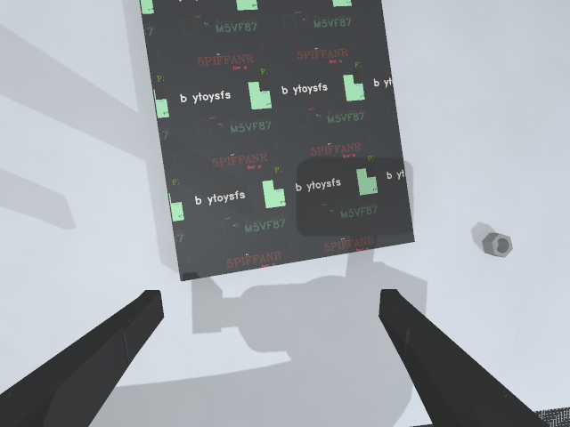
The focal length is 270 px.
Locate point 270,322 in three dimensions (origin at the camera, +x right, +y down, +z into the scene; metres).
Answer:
(-0.010, 0.074, 0.181)

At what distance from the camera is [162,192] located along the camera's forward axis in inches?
6.79

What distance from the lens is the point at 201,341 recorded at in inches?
6.89

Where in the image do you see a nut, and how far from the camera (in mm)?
[501, 245], 202 mm

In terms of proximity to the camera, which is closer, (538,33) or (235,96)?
(235,96)

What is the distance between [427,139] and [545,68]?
119 mm

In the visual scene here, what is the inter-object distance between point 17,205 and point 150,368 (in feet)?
0.426

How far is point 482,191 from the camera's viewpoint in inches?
8.02

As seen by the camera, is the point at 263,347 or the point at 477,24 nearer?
the point at 263,347

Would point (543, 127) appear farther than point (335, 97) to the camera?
Yes

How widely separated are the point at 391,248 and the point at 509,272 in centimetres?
10.0

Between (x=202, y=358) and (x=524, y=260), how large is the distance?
0.251m

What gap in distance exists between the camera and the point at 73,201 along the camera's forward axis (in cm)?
16.5

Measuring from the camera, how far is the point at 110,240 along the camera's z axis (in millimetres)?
168

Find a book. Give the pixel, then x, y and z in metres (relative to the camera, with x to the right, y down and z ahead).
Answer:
[275, 131], at (-0.006, -0.053, 0.172)

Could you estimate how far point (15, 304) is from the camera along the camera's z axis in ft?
0.527

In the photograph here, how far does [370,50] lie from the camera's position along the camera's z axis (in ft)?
0.594

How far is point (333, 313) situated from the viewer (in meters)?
0.187

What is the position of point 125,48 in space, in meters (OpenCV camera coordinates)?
(-0.103, -0.106, 0.170)
